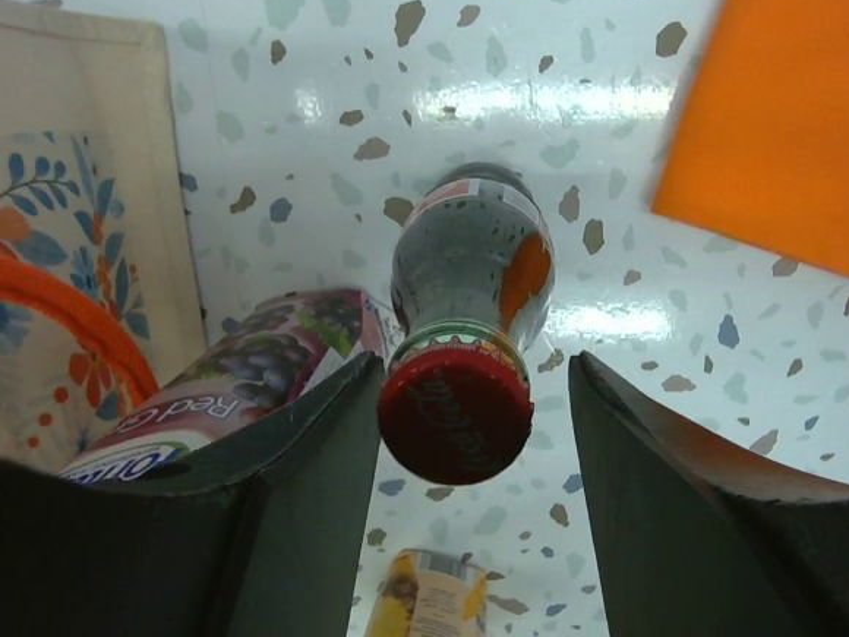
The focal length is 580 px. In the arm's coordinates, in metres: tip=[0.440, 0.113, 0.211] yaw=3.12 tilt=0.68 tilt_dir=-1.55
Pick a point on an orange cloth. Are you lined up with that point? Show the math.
Orange cloth: at (805, 153)
Going straight down, the gripper lands at: (474, 363)
Gap right in the picture ≈ 0.164 m
Gap up in the picture ≈ 0.061 m
Picture right, in the arm's axes = (cos(yaw), sin(yaw)) = (cos(3.12), sin(3.12)) = (-1.000, 0.022)
Picture up, in the arm's axes = (-sin(yaw), cos(yaw)) = (-0.022, -1.000)
Move = gap right * picture right + gap up * picture up = 0.164 * (-1.000, 0.022) + 0.061 * (-0.022, -1.000) = (-0.165, -0.057) m
Target = tip + move = (0.440, 0.113) + (-0.165, -0.057) = (0.275, 0.056) m
Length of the move = sqrt((-0.165)^2 + (-0.057)^2) = 0.175 m
Lined up (within 0.02 m)? 0.175 >= 0.02, so no
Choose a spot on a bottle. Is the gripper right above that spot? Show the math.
Bottle: at (297, 337)
Going straight down, the gripper lands at: (474, 363)
Gap right in the picture ≈ -0.089 m
Gap up in the picture ≈ -0.027 m, ignoring height (the point only appears above the landing spot because of the viewpoint)
Picture right, in the arm's axes = (cos(yaw), sin(yaw)) = (cos(3.12), sin(3.12)) = (-1.000, 0.022)
Picture up, in the arm's axes = (-sin(yaw), cos(yaw)) = (-0.022, -1.000)
Move = gap right * picture right + gap up * picture up = -0.089 * (-1.000, 0.022) + (-0.027) * (-0.022, -1.000) = (0.090, 0.025) m
Target = tip + move = (0.440, 0.113) + (0.090, 0.025) = (0.530, 0.138) m
Length of the move = sqrt(0.090^2 + 0.025^2) = 0.093 m
Lined up (within 0.02 m)? 0.093 >= 0.02, so no
